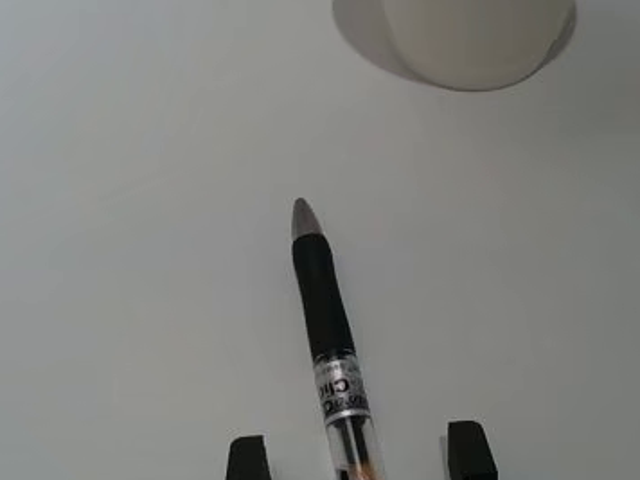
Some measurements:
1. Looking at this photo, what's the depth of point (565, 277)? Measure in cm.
18.9 cm
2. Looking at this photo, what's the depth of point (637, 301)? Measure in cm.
18.4 cm
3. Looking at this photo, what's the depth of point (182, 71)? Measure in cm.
24.1 cm
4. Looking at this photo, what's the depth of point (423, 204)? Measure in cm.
20.5 cm
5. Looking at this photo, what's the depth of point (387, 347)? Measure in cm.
18.2 cm
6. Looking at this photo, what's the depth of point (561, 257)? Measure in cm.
19.3 cm
